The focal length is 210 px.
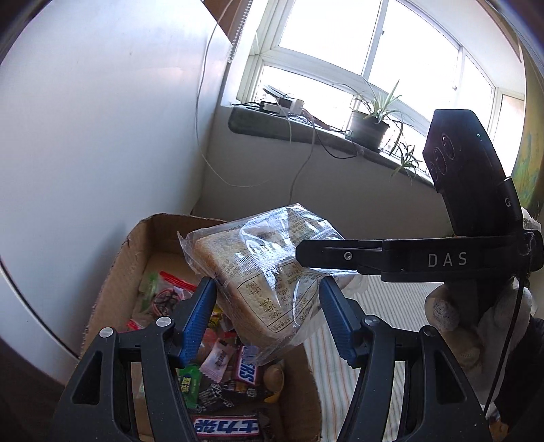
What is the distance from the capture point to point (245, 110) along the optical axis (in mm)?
543

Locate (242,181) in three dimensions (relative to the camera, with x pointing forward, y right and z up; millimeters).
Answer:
(653, -81, 141)

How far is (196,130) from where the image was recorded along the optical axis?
429 millimetres

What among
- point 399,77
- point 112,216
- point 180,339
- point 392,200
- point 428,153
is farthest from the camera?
point 399,77

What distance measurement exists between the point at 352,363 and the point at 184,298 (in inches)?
7.06

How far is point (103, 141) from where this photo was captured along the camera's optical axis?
0.14 metres

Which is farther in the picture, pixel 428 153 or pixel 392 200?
pixel 392 200

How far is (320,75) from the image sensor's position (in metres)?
1.05

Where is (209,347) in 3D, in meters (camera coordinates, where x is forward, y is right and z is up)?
(0.172, -0.056, -0.117)

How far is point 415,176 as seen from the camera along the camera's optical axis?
63.5 centimetres

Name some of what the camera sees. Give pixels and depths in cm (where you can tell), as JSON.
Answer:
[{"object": "clear-wrapped bread packet", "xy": [262, 272]}, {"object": "potted plant", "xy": [369, 128], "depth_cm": 58.9}]

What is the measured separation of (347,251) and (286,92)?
1.33m

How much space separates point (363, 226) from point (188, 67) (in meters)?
0.74

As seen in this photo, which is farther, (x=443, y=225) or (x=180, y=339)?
(x=443, y=225)

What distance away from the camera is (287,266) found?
0.13 metres

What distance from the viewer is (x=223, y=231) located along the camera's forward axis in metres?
0.13

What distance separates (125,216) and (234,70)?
0.58m

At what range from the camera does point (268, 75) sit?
1.08 metres
